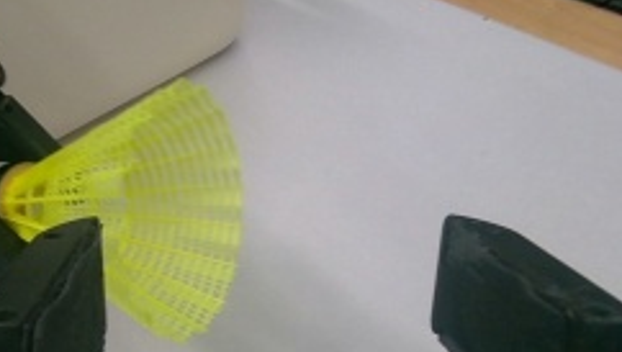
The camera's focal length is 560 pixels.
The depth of the spot at pixel (577, 255) is 274 mm.
In camera coordinates, the spot at pixel (47, 111) has a depth of 284 mm.
In camera coordinates, the spot at pixel (284, 111) has a depth of 338 mm.
The distance from the camera to the spot at pixel (88, 158) is 143 mm.
From the lens, the spot at pixel (281, 39) is about 393 mm away.
In this image, the spot at pixel (111, 188) is behind the spot at pixel (34, 325) by roughly 84 mm.
Going straight from the spot at pixel (284, 111) to the spot at pixel (47, 111) covers 135 mm.
